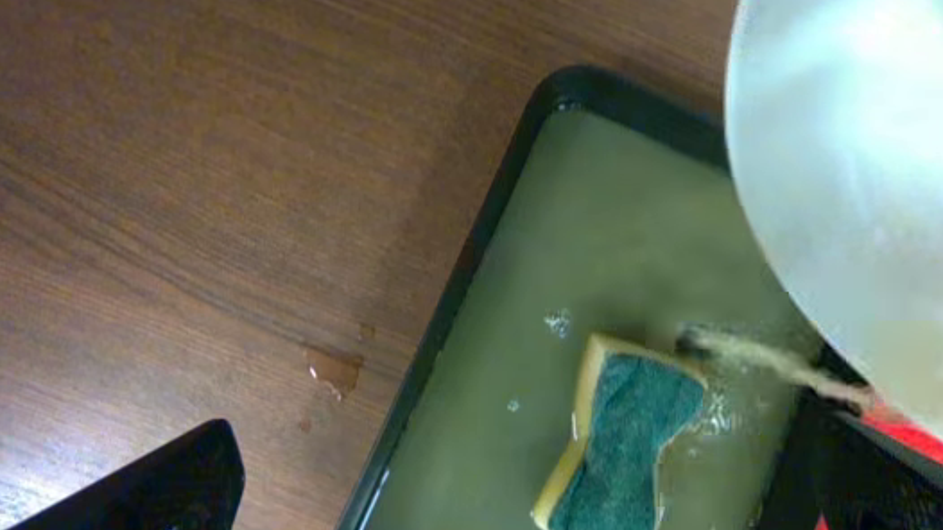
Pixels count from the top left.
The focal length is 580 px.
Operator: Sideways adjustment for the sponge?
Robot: 4.8 centimetres right
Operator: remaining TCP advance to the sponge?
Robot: about 13.3 centimetres
